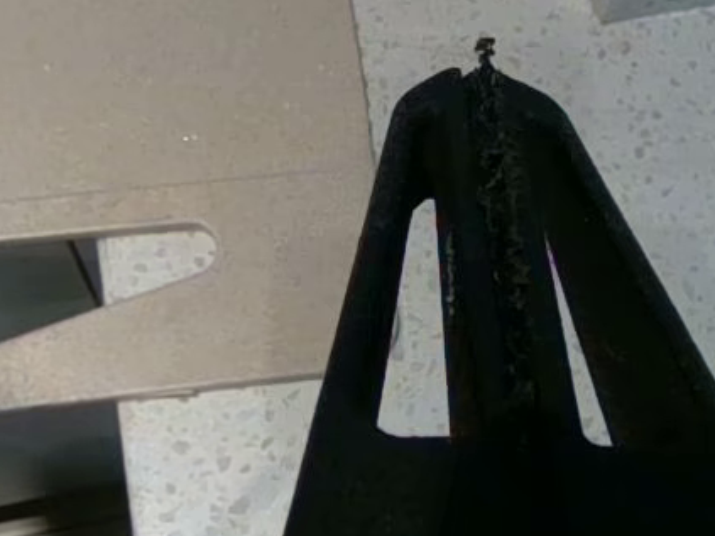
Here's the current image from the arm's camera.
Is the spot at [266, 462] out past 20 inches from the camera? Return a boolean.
false
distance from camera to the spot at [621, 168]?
The camera is 12.7 inches from the spot at [621, 168].
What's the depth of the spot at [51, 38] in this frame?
13.0 inches.
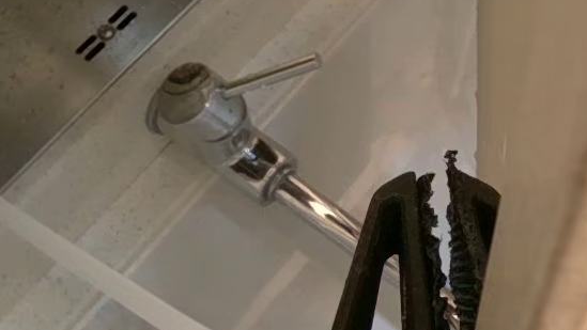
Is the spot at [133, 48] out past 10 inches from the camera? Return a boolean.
true
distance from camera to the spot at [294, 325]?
The camera is 19.8 inches from the spot at [294, 325].
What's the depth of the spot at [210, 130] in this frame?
18.5 inches.
